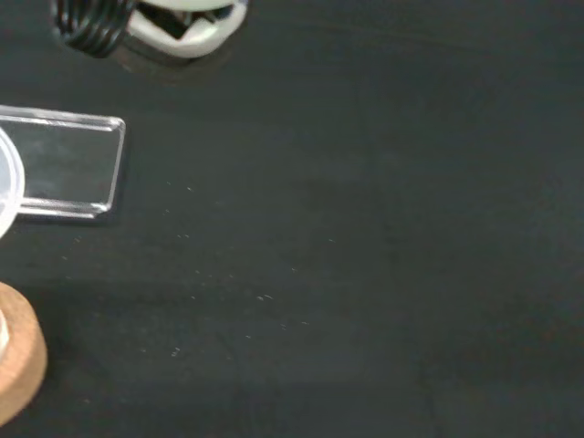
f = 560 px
Operator: How far does the camera sit from the point at x=334, y=68, in cm? Just the number.
Robot: 56.5
Operator: Is it more than 34 cm from the camera to the point at x=270, y=182? Reply YES or NO.
Robot: YES
Operator: How far from the camera would you say the point at x=140, y=119 is, in cm? Just the number.
Robot: 45.8
Operator: Is the point at x=39, y=28 located more distant from the camera compared to the point at x=112, y=161? Reply YES or NO.
Robot: YES
